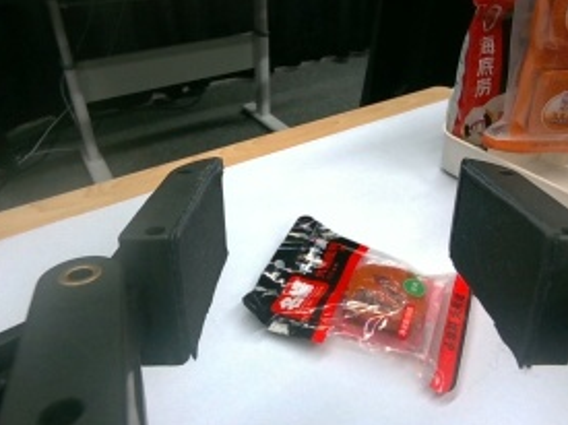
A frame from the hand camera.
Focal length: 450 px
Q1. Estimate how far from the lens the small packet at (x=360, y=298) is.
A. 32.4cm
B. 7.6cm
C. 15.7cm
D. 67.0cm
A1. A

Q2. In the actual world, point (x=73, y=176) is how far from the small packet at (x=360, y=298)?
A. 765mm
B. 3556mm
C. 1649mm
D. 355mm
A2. C

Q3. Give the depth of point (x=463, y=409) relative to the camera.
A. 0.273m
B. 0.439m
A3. A

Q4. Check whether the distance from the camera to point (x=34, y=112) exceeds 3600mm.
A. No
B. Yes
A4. A

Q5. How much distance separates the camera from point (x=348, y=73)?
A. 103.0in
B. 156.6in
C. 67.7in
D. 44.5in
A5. A

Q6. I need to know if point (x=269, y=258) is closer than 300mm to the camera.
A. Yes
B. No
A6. B

